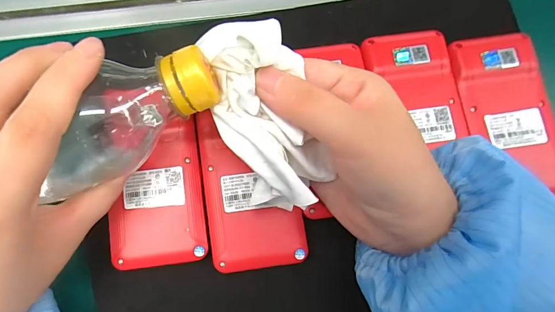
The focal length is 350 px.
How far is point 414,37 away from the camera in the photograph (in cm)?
26.6

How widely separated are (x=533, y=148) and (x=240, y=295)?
0.737ft

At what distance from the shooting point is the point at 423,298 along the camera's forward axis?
16.3 centimetres

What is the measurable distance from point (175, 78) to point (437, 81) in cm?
19.2

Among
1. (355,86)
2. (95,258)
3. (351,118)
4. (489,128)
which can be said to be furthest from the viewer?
(489,128)

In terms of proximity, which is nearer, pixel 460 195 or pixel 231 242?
pixel 460 195

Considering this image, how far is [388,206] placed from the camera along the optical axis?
0.561ft

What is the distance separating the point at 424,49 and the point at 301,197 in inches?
6.22

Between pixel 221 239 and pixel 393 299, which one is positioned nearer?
pixel 393 299

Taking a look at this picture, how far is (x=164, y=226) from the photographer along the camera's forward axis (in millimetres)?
216

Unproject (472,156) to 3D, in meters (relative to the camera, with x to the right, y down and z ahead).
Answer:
(0.097, 0.001, 0.193)

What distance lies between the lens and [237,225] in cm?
22.2

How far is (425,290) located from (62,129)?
0.557ft

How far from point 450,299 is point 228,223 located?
124mm

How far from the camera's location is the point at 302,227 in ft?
0.75

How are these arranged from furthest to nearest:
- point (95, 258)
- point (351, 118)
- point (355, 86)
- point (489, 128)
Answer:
point (489, 128) > point (95, 258) > point (355, 86) > point (351, 118)

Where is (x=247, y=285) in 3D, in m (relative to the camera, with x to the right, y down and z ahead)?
(-0.021, 0.085, 0.224)

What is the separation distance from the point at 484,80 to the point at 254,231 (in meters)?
0.19

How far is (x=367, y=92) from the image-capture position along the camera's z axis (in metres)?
0.18

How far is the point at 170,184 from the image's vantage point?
221 millimetres

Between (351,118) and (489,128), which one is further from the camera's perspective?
(489,128)

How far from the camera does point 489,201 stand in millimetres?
167

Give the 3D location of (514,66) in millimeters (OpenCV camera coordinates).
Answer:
(162, -62, 271)
